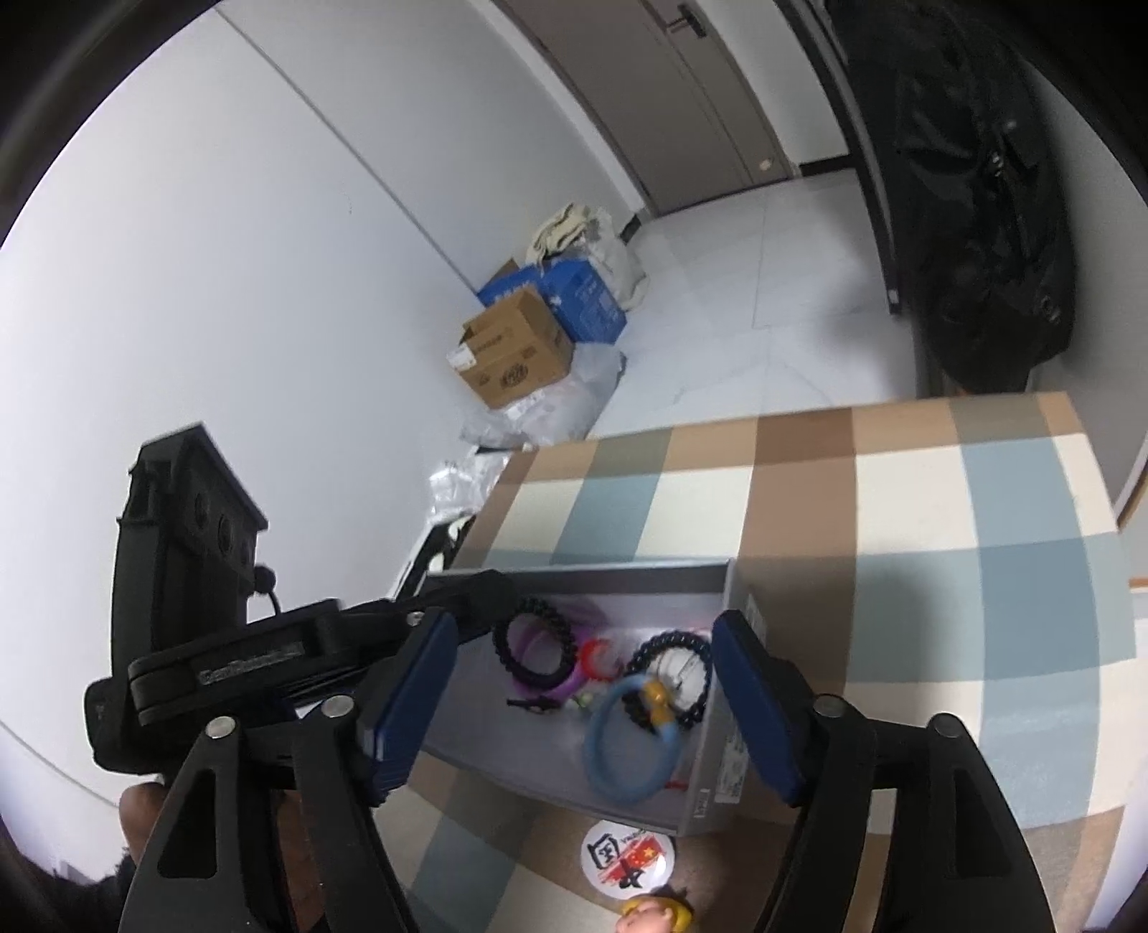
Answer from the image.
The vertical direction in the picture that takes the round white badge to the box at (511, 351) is up.
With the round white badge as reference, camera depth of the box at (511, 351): farther.
